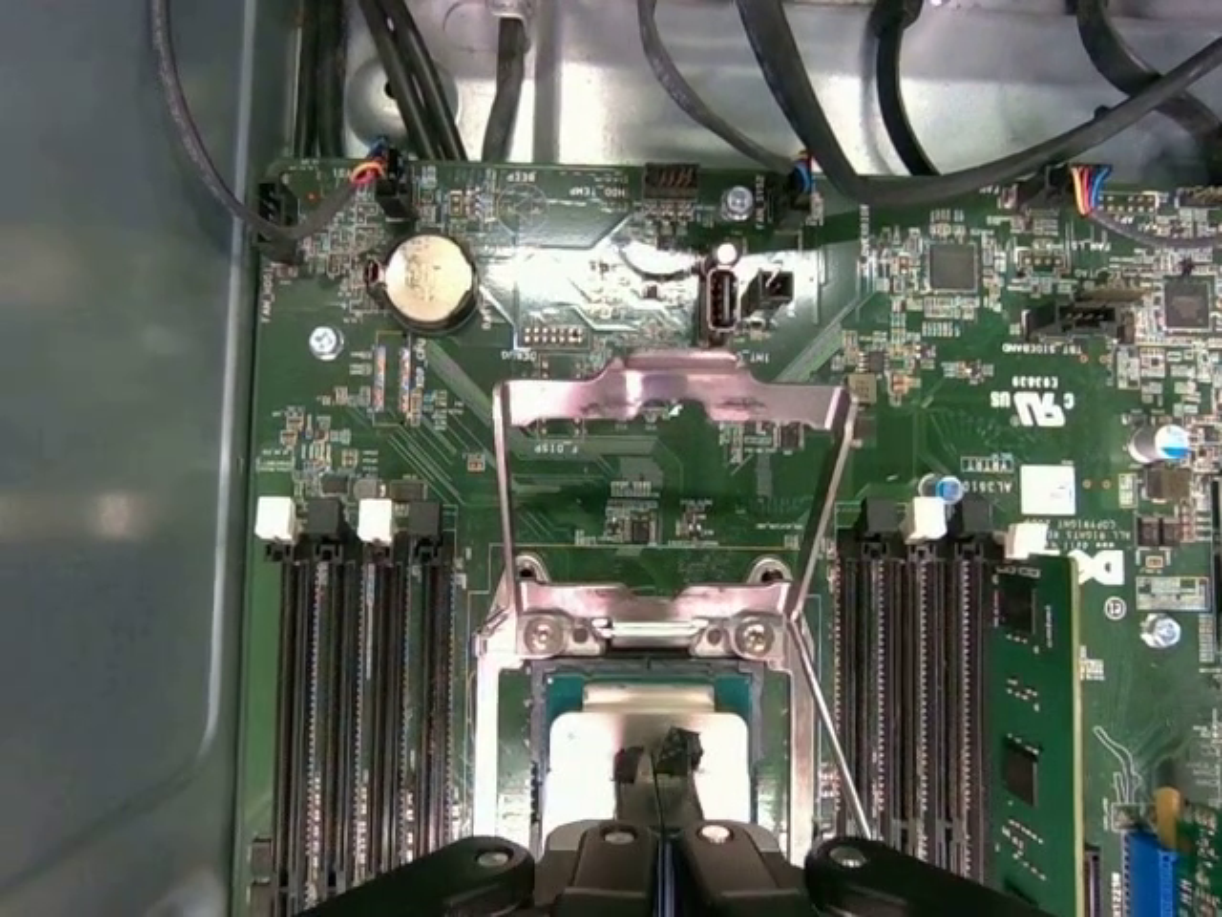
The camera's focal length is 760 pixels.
distance camera the motherboard located at x=974, y=497
Give it in inches. A rough figure will do. About 6 inches from the camera.
